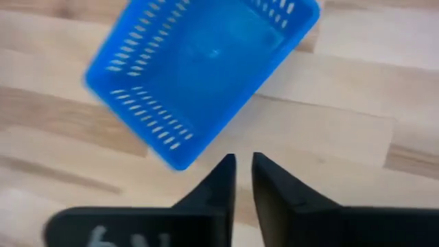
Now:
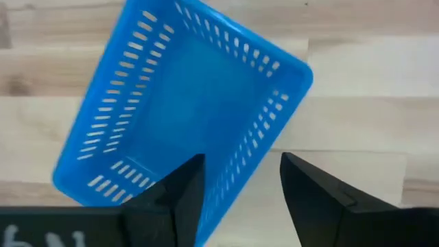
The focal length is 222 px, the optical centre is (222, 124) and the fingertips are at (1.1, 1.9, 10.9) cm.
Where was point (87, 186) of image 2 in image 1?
[111, 93]
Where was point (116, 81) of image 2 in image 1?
[148, 11]
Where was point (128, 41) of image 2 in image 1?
out of view
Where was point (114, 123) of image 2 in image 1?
[141, 49]
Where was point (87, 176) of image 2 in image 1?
[112, 86]
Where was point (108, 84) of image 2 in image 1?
[140, 13]
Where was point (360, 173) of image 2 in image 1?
[350, 132]
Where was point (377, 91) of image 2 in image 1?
[378, 58]
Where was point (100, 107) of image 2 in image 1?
[131, 32]
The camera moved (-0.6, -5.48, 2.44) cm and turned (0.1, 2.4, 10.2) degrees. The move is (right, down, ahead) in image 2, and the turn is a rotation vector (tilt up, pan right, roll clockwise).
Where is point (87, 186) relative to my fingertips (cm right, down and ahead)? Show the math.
Match in image 1: (111, 93)
Lens distortion: small
With the camera's turn undone = (111, 93) rotated by (-0.1, -2.4, -10.2) degrees = (95, 114)
Disparity in y = 114 − 186 = -72 px
Pixels from centre = 114 − 124 = -10 px
Depth = (focal length × move down − pixels from centre × move ahead) / disparity = (222 × (-5.48) − (-10) × 2.44) / (-72) = (-1216.56 − (-24.4)) / (-72) = -1192.16 / (-72) = 16.6 cm
Right of the camera = (x − centre x) × depth / focal length = (87 − 222) × 16.6 / 222 = -10.1 cm
Down from the camera = (y − centre y) × depth / focal length = (186 − 124) × 16.6 / 222 = 4.6 cm
Offset = (right, down, depth) − fingertips = (-10.1, 4.6, 16.6) − (1.1, 1.9, 10.9) = (-11.2, 2.7, 5.7) cm
Is that point where the fingertips would close? no
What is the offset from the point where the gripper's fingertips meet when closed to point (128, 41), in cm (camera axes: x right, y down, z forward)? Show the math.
Match in image 1: out of view, so can't triangulate
Depth by eye ≈ 14.4 cm
Right of the camera = (x − centre x) × depth / focal length = (128 − 222) × 14.4 / 222 = -6.1 cm
Down from the camera = (y − centre y) × depth / focal length = (41 − 124) × 14.4 / 222 = -5.4 cm
Offset = (right, down, depth) − fingertips = (-6.1, -5.4, 14.4) − (1.1, 1.9, 10.9) = (-7.2, -7.3, 3.5) cm
Is that point where the fingertips would close? no
